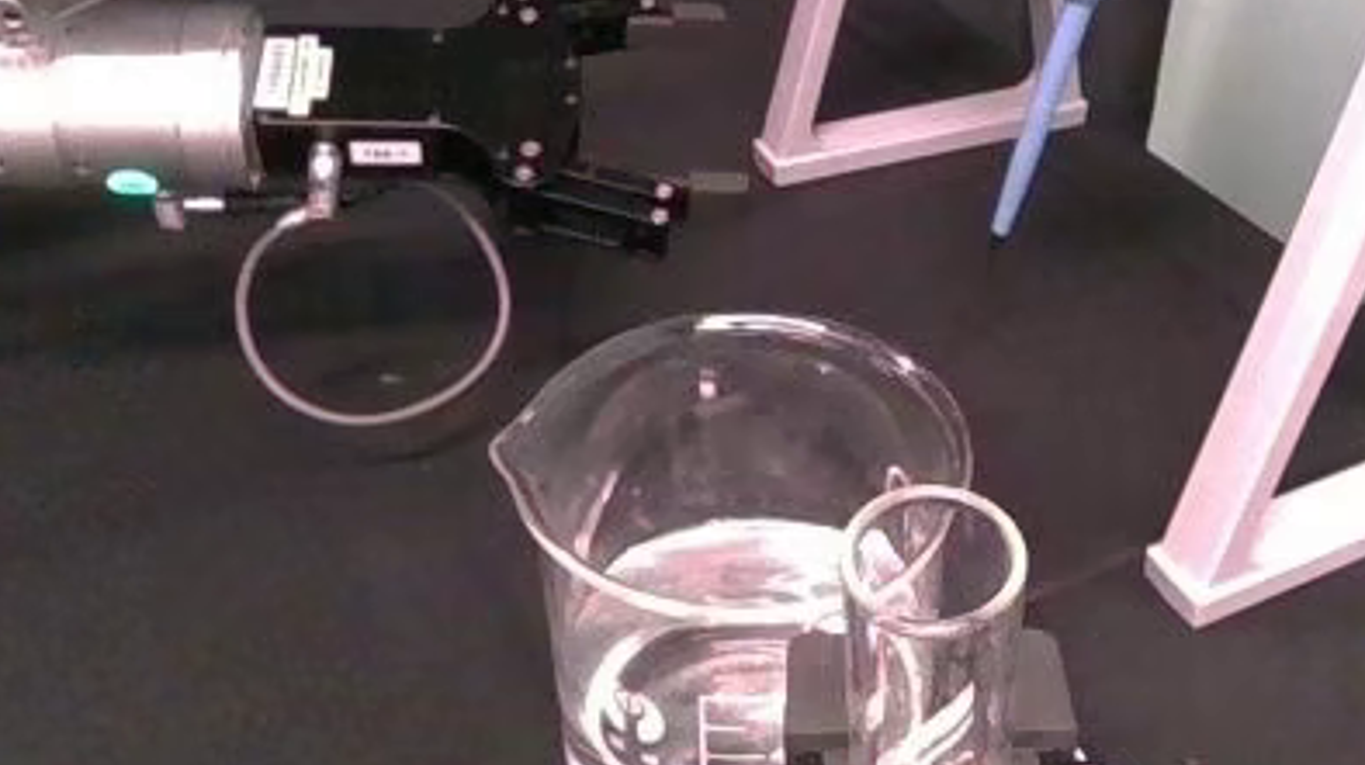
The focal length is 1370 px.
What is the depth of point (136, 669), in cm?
37.4
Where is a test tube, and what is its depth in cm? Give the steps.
Location: (933, 752)
Edges: (850, 718), (1006, 718)
Span in pixels = 1006 - 850 = 156 px
Actual span ~ 1.6 cm
Distance = focal length * actual span / span in pixels = 1370 * 1.6 / 156 = 14.1 cm
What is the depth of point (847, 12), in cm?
76.3
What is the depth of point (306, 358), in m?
0.49
